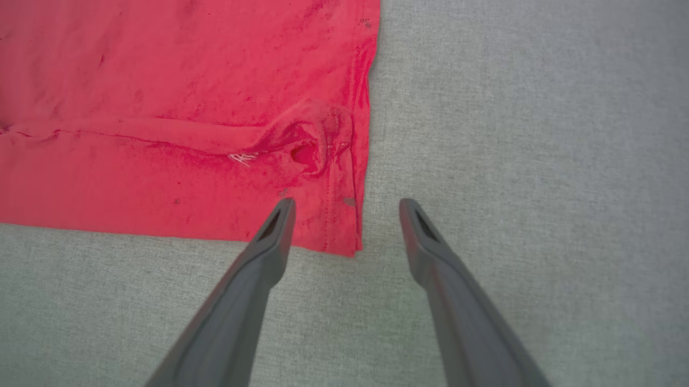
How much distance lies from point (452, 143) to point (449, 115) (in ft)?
0.069

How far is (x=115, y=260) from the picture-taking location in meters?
0.170

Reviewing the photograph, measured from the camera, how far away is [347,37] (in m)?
0.197

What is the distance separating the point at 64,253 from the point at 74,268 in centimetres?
1.3

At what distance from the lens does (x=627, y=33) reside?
0.202 meters

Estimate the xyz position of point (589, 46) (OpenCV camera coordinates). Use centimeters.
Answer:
(19.3, -11.2, 19.7)

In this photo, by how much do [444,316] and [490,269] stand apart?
11.2cm

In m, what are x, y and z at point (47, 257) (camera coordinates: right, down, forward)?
(-0.206, 0.047, 0.173)

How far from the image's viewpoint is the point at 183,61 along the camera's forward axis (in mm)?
202

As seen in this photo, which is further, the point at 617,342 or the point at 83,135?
the point at 83,135

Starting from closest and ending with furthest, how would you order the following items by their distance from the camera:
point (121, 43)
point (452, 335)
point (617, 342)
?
point (452, 335)
point (617, 342)
point (121, 43)

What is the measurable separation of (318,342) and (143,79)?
0.749 feet

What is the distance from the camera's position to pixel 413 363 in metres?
0.151

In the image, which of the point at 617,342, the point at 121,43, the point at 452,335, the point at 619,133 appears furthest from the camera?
the point at 121,43

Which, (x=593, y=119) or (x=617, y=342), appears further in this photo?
(x=593, y=119)

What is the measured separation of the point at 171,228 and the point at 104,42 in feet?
0.597

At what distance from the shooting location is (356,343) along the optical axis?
15.4 centimetres

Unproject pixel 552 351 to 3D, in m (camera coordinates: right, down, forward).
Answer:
(0.123, 0.096, 0.148)

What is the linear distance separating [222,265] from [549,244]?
204mm

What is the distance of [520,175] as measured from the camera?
17.0 centimetres

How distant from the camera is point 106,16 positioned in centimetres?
22.3

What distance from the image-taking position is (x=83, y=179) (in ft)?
0.594
